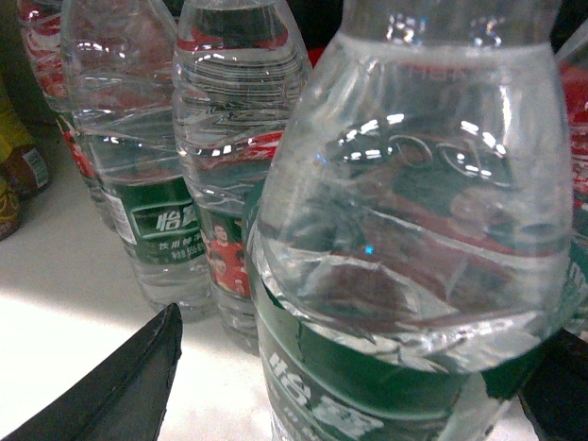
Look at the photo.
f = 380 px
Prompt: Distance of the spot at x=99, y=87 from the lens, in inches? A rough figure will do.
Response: It's about 7 in away.

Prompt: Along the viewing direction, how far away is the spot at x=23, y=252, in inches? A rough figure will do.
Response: It's roughly 13 in from the lens.

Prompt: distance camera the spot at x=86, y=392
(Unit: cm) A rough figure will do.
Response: 7 cm or so.

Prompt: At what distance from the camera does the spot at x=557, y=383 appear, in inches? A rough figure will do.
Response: It's about 3 in away.

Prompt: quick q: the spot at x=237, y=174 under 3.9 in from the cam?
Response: no

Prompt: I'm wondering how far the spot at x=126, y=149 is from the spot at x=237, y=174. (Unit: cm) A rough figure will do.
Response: The distance is about 6 cm.

